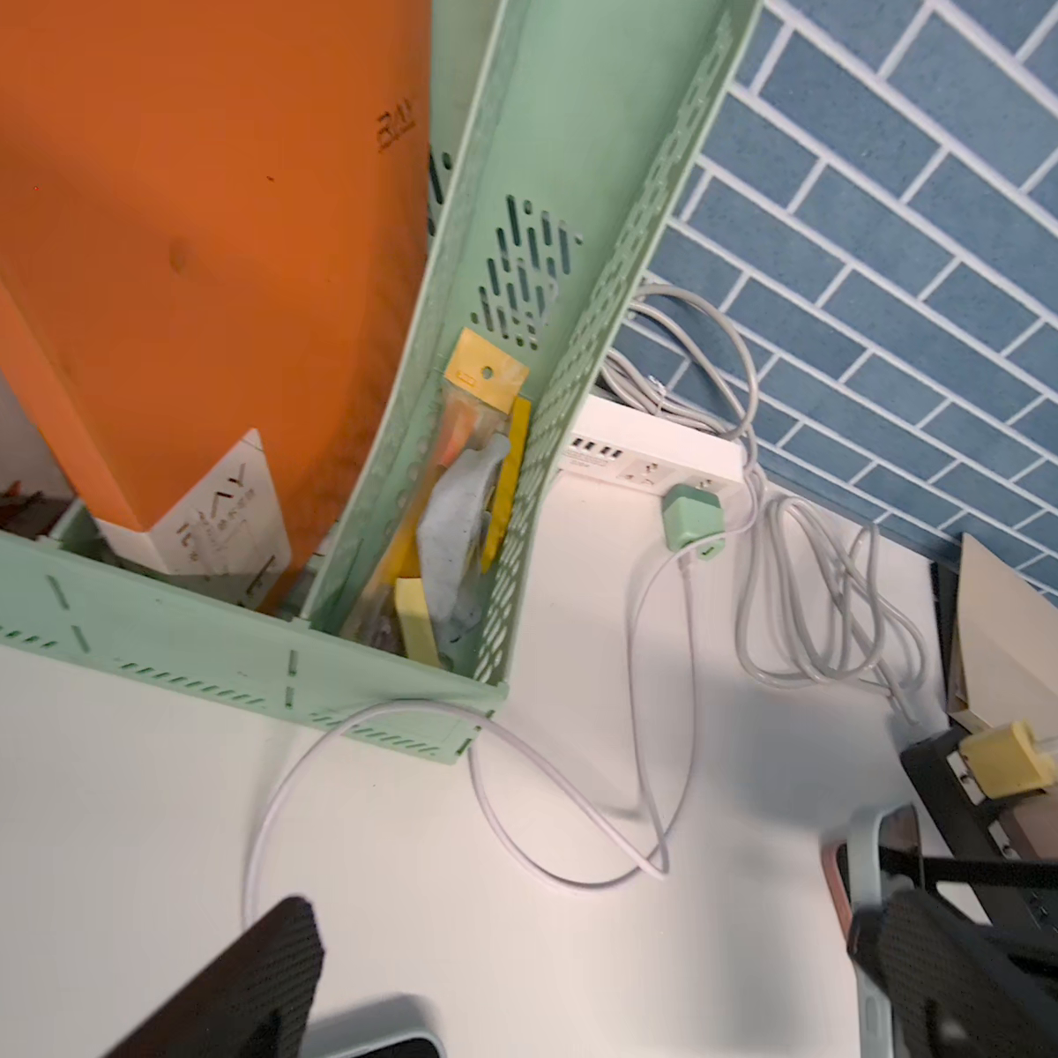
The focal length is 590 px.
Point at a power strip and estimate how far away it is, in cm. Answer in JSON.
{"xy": [629, 450], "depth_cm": 42.4}
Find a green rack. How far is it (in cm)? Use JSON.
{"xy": [599, 82], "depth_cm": 29.7}
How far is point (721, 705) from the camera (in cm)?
40.3
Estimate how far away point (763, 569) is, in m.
0.489
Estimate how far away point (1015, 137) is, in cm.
37.7
